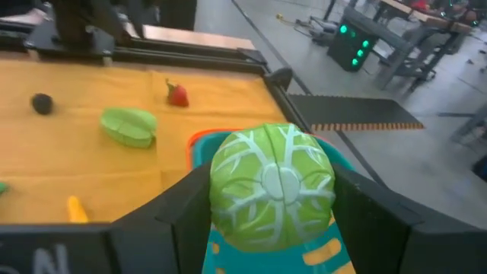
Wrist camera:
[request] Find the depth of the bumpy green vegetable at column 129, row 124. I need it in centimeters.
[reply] 30.5 cm
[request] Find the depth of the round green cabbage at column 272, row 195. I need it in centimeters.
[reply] 8.2 cm
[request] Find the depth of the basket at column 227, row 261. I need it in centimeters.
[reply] 24.8 cm
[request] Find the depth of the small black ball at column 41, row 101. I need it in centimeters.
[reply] 31.5 cm
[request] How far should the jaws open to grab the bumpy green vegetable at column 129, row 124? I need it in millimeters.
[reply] 45 mm
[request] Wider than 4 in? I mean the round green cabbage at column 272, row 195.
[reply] no
